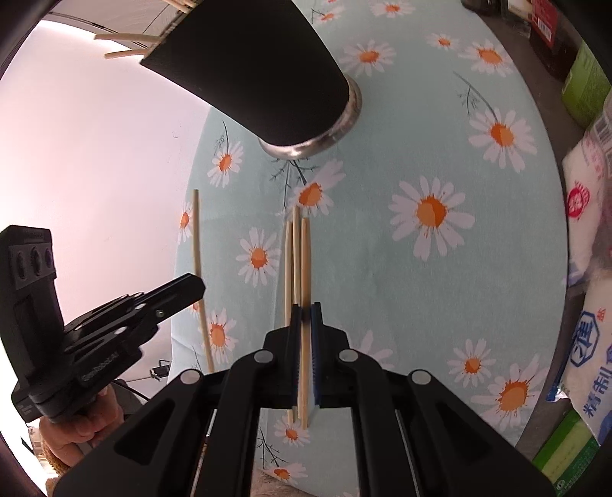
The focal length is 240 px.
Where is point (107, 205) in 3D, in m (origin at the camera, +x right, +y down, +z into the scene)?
(-1.048, -0.254, 0.901)

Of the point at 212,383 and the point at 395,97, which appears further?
the point at 395,97

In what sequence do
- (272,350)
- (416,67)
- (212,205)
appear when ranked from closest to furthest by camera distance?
(272,350)
(416,67)
(212,205)

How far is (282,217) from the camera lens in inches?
8.25

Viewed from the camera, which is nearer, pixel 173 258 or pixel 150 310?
pixel 150 310

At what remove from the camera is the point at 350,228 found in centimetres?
17.8

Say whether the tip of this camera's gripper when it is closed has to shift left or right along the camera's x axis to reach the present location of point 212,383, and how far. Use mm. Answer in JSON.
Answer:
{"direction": "left", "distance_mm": 34}

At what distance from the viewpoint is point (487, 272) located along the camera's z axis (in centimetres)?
12.5

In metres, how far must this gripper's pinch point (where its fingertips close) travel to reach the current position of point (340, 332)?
0.034

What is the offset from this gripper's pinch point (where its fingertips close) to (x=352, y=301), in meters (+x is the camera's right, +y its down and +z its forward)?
(0.035, -0.001, 0.043)

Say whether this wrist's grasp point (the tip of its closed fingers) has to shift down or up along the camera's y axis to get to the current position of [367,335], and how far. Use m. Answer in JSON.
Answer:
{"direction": "down", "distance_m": 0.024}

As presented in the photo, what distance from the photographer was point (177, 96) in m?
1.113

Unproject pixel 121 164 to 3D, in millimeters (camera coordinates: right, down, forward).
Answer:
(-1005, -490, 932)

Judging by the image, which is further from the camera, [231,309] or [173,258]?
[173,258]

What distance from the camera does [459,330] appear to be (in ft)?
0.429

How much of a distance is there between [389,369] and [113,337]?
0.621 feet

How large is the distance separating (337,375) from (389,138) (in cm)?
17.5

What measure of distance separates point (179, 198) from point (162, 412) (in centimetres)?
152.6

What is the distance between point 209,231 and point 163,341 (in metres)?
1.409

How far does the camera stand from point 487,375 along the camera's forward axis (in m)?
0.113

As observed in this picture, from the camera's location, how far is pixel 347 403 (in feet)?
0.222

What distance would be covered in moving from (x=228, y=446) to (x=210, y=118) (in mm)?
380

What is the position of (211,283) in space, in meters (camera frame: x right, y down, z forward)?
(-0.105, 0.034, 0.250)

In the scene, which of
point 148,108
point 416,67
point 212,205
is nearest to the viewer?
point 416,67

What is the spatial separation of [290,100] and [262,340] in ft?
0.673

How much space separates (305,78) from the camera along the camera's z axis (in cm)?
13.2

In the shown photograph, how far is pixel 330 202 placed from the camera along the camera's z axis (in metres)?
0.188
